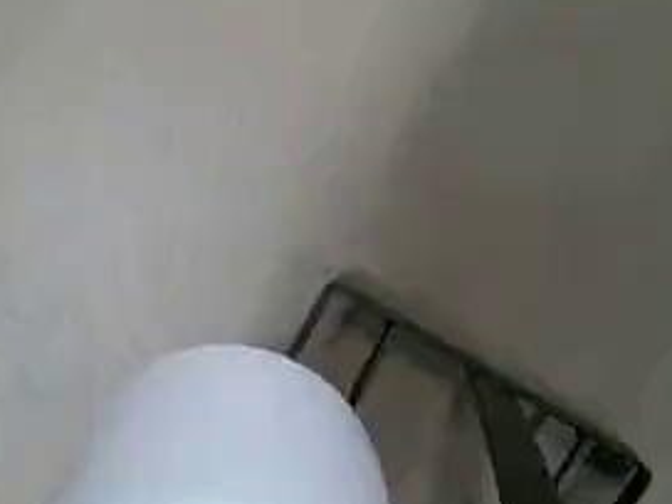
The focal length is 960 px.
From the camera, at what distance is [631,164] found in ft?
1.114

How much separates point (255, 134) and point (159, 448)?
0.700 feet

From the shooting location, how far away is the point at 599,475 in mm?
351

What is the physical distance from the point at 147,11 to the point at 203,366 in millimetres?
199

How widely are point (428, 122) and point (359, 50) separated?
0.035 m

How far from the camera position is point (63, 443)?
35.9 cm

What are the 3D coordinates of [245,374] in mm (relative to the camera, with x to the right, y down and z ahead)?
(-16, 22, 170)

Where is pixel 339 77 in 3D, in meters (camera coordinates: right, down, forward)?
(0.001, -0.061, 0.338)

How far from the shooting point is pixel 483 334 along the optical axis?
0.349 metres

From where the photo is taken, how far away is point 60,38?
0.338 metres

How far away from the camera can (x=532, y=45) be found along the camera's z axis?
335mm

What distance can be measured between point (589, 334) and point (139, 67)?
0.611ft

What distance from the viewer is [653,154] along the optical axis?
0.339 m

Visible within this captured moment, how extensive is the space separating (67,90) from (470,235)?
15.3 cm

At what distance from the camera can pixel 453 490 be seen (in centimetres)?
35.7

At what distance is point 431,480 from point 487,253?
0.284 ft

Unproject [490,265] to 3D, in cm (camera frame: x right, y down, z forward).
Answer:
(5.4, 0.5, 34.6)

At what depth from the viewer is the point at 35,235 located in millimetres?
348
